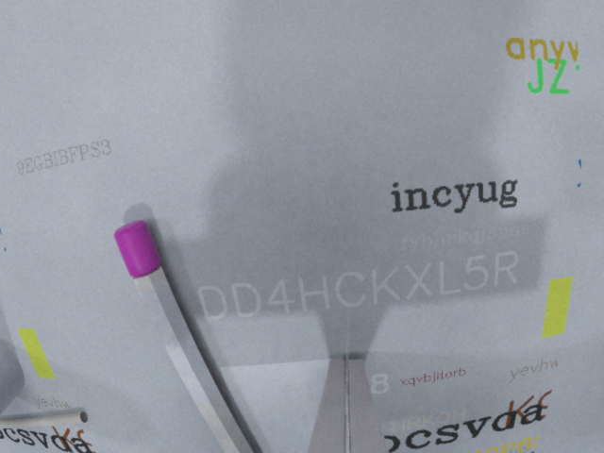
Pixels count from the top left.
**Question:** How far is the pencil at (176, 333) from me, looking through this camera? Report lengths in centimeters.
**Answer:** 10.6 centimeters

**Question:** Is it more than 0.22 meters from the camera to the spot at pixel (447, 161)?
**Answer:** no

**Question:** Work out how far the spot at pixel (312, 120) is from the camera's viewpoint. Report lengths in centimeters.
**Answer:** 9.7 centimeters

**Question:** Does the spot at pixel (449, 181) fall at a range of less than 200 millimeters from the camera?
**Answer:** yes

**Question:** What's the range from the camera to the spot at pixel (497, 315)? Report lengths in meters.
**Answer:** 0.111 meters

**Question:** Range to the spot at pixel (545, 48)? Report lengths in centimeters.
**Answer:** 8.8 centimeters

